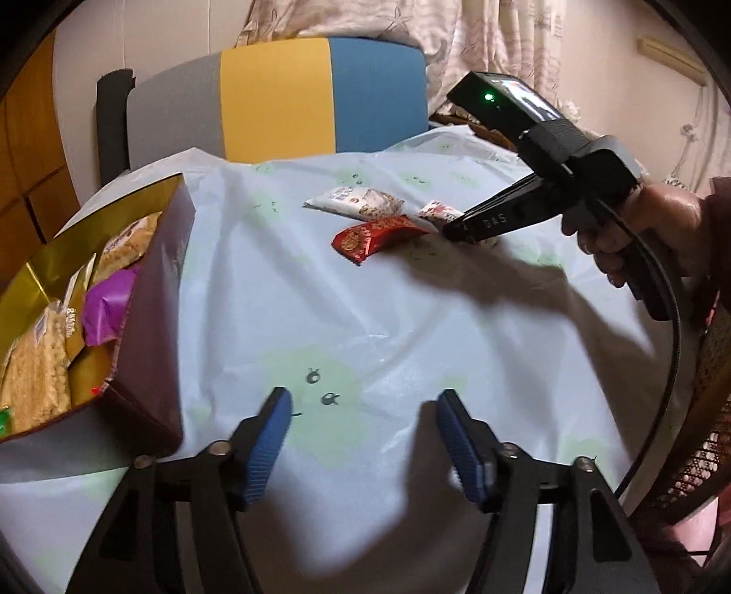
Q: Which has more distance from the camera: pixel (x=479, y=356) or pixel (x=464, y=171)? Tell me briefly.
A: Looks like pixel (x=464, y=171).
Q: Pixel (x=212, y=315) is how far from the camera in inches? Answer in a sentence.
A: The camera is 6.1 inches from pixel (x=212, y=315).
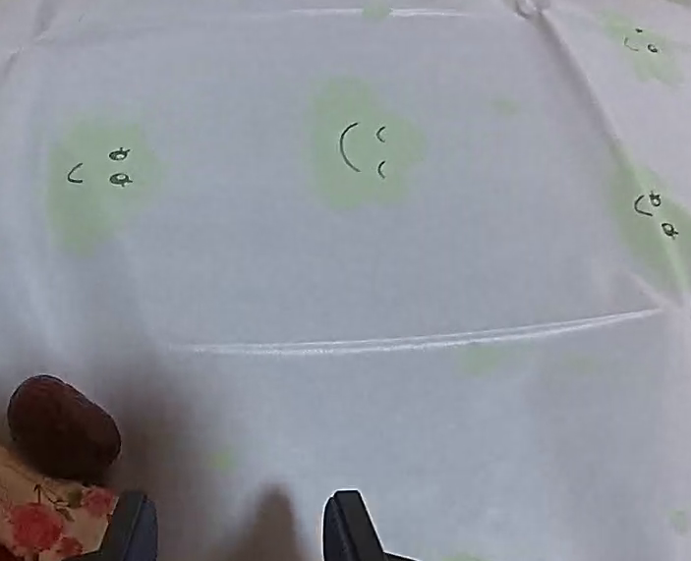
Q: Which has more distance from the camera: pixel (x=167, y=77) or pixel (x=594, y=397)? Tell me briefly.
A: Looks like pixel (x=167, y=77).
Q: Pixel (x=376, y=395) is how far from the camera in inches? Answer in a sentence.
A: The camera is 6.6 inches from pixel (x=376, y=395).
